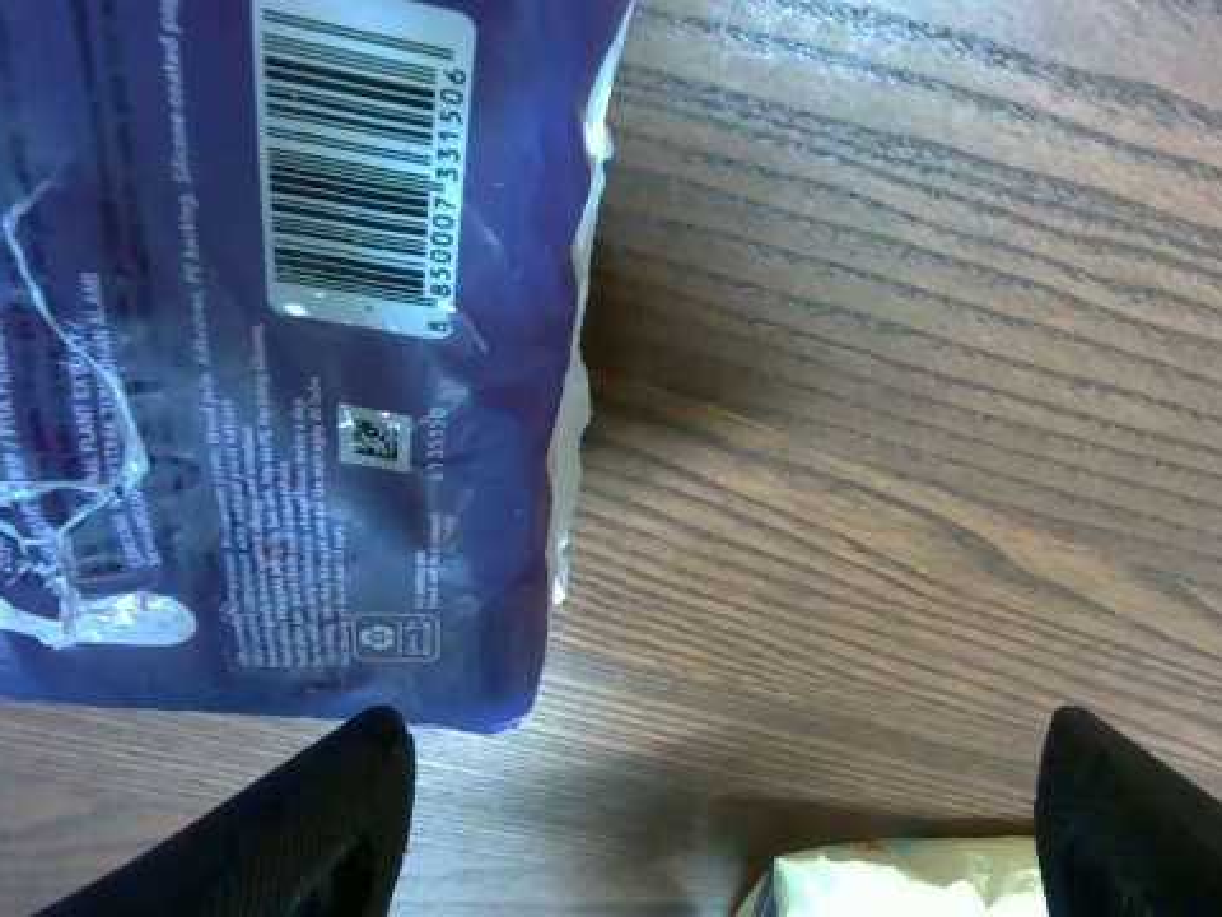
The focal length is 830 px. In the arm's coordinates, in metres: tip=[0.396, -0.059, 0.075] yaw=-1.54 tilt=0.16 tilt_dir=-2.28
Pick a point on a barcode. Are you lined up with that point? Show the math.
Barcode: at (360, 62)
Where the gripper would land: (658, 411)
Error right in the picture ≈ -0.029 m
Error up in the picture ≈ 0.070 m
Picture right, in the arm's axes = (cos(yaw), sin(yaw)) = (cos(-1.54), sin(-1.54)) = (0.031, -1.000)
Picture up, in the arm's axes = (-sin(yaw), cos(yaw)) = (1.000, 0.031)
Move = error right · picture right + error up · picture up = -0.029 · (0.031, -1.000) + 0.070 · (1.000, 0.031) = (0.069, 0.031) m
Target = tip + move = (0.396, -0.059) + (0.069, 0.031) = (0.465, -0.028) m
Distance to move = √(0.069² + 0.031²) = 0.076 m
Lined up (within 0.02 m)? 0.076 ≥ 0.02, so no
